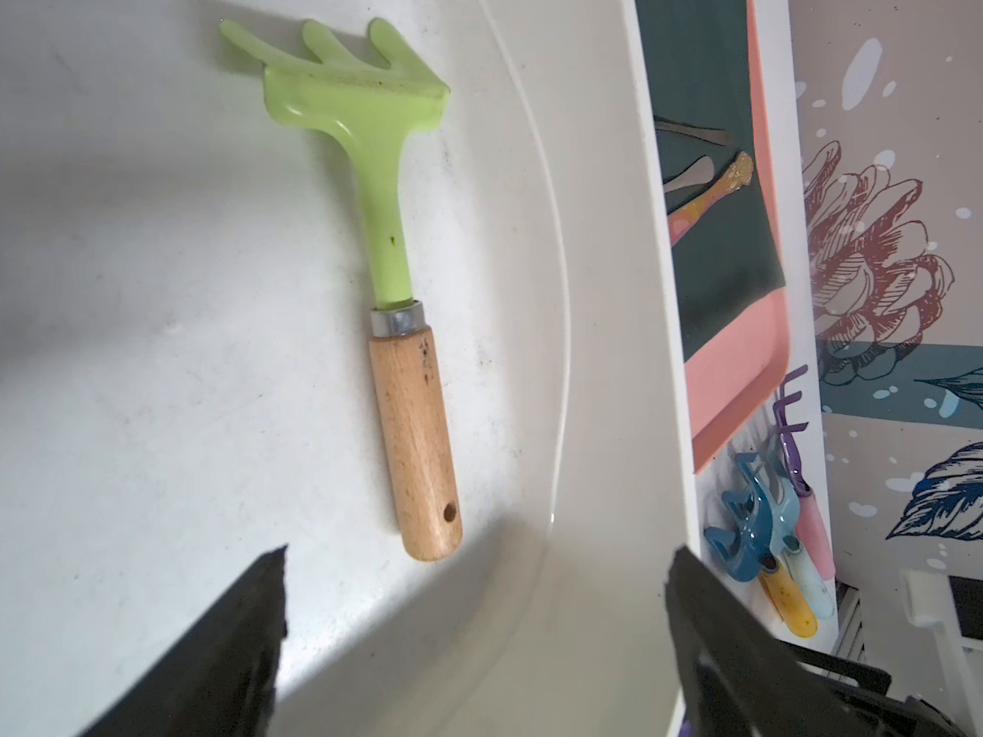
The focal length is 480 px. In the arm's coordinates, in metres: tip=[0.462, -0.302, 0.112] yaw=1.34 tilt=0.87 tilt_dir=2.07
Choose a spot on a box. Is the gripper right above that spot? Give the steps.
Box: at (602, 324)
Going straight down, the gripper lands at: (299, 472)
Offset right in the image ≈ 0.097 m
Offset up in the image ≈ 0.046 m
Image right, in the arm's axes = (cos(yaw), sin(yaw)) = (cos(1.34), sin(1.34)) = (0.229, 0.973)
Image up, in the arm's axes = (-sin(yaw), cos(yaw)) = (-0.973, 0.229)
Move = offset right × image right + offset up × image up = 0.097 × (0.229, 0.973) + 0.046 × (-0.973, 0.229) = (-0.023, 0.105) m
Target = tip + move = (0.462, -0.302) + (-0.023, 0.105) = (0.439, -0.197) m
Distance to move = √((-0.023)² + 0.105²) = 0.107 m
Lined up (within 0.02 m)? 0.107 ≥ 0.02, so no
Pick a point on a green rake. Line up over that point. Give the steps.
Green rake: at (393, 263)
Going straight down, the gripper lands at: (299, 472)
Offset right in the image ≈ 0.022 m
Offset up in the image ≈ 0.066 m
Image right, in the arm's axes = (cos(yaw), sin(yaw)) = (cos(1.34), sin(1.34)) = (0.229, 0.973)
Image up, in the arm's axes = (-sin(yaw), cos(yaw)) = (-0.973, 0.229)
Move = offset right × image right + offset up × image up = 0.022 × (0.229, 0.973) + 0.066 × (-0.973, 0.229) = (-0.059, 0.037) m
Target = tip + move = (0.462, -0.302) + (-0.059, 0.037) = (0.403, -0.265) m
Distance to move = √((-0.059)² + 0.037²) = 0.070 m
Already lined up (within 0.02 m)? 0.070 ≥ 0.02, so no
